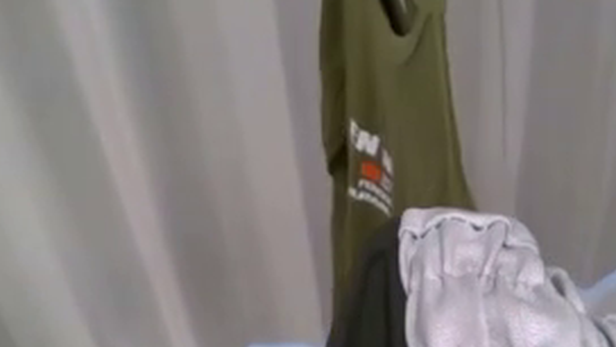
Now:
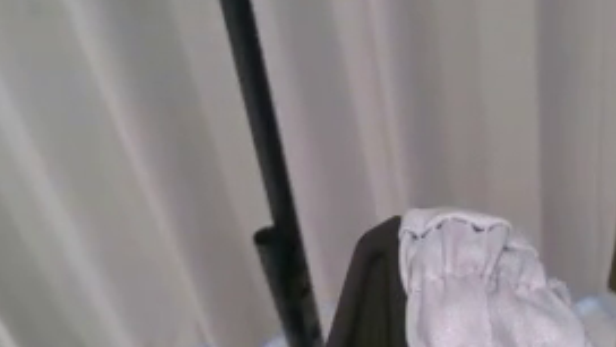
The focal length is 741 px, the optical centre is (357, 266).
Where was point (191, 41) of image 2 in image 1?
out of view
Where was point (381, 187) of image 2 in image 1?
[136, 217]
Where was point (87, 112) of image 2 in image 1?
out of view
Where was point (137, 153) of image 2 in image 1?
out of view
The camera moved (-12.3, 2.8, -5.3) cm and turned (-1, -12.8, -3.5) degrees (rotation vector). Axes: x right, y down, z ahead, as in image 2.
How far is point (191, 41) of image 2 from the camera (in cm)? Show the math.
In image 1: out of view, so can't triangulate
Depth ≈ 114.9 cm
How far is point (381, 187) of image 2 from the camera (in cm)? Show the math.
In image 1: (136, 217)
Lens distortion: small
With the camera's turn undone = (136, 217) rotated by (1, 12.8, 3.5) degrees = (311, 198)
Shift in x = 311 - 381 = -70 px
Pixels from centre = 311 - 357 = -46 px
Depth = (focal length · move right - pixels from centre · move ahead) / shift = (741 · (-12.3) - (-46) · (-5.3)) / (-70) = (-9114.3 - 243.8) / (-70) = -9358.1 / (-70) = 133.7 cm
